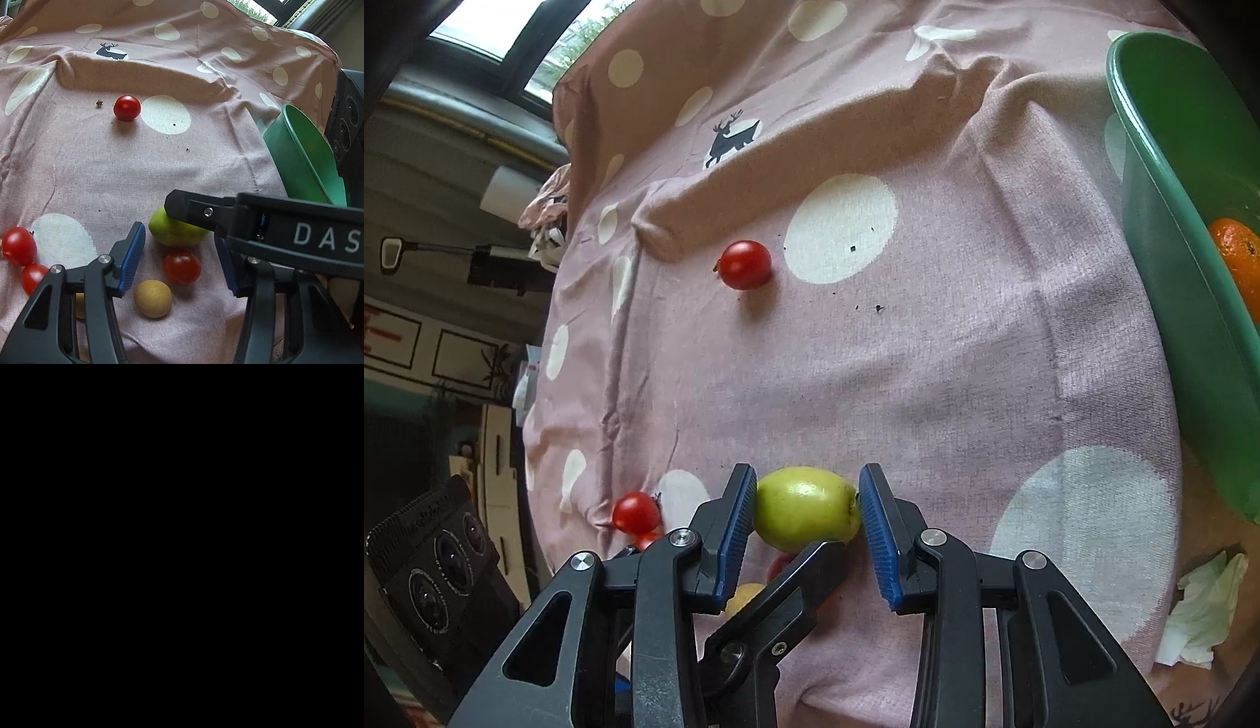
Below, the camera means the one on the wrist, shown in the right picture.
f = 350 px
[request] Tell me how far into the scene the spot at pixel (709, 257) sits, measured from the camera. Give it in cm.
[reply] 21.8 centimeters from the camera.
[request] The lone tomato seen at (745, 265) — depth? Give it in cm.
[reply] Somewhere near 17.0 centimeters.
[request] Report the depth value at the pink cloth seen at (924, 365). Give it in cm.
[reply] The camera is 12.8 centimeters from the pink cloth seen at (924, 365).
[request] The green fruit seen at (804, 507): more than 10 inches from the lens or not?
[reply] No.
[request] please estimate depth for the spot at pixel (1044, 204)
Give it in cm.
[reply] The depth is 9.2 centimeters.
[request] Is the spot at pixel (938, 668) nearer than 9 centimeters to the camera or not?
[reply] Yes.
